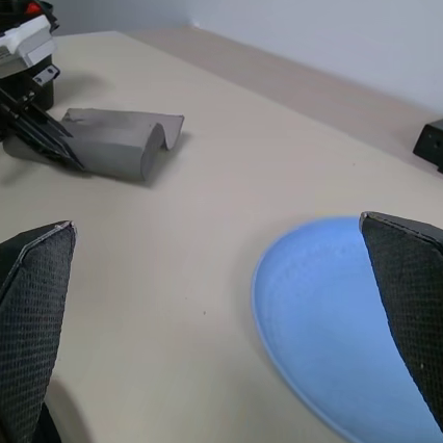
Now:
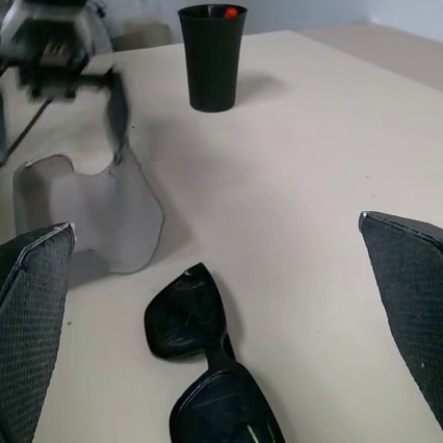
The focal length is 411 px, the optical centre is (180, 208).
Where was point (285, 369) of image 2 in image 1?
[85, 376]
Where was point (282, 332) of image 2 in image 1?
[85, 337]
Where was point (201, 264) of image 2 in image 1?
out of view
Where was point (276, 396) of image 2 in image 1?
[74, 407]
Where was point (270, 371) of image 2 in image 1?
[70, 381]
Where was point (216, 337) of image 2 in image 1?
hidden
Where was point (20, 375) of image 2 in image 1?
on the gripper
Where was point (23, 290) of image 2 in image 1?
on the gripper
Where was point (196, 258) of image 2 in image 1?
out of view
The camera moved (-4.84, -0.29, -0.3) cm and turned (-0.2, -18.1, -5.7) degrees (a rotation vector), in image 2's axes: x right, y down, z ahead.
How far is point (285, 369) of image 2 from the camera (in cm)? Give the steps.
Same point in image 1: (85, 376)
Lens distortion: small
Without the rotation = (85, 376) rotated by (0.2, 18.1, 5.7) degrees = (201, 366)
Parallax in x = 201 - 285 = -84 px
Pixels from centre = 201 - 180 = 21 px
Depth = (focal length * move right - pixels from centre * move ahead) / parallax = (411 * (-4.84) - 21 * (-0.3)) / (-84) = (-1989.24 - (-6.3)) / (-84) = -1982.94 / (-84) = 23.6 cm
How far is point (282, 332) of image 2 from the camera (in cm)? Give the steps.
Same point in image 1: (85, 337)
Lens distortion: small
Without the rotation = (85, 337) rotated by (0.2, 18.1, 5.7) degrees = (204, 329)
Parallax in x = 204 - 282 = -78 px
Pixels from centre = 204 - 180 = 24 px
Depth = (focal length * move right - pixels from centre * move ahead) / parallax = (411 * (-4.84) - 24 * (-0.3)) / (-78) = (-1989.24 - (-7.2)) / (-78) = -1982.04 / (-78) = 25.4 cm
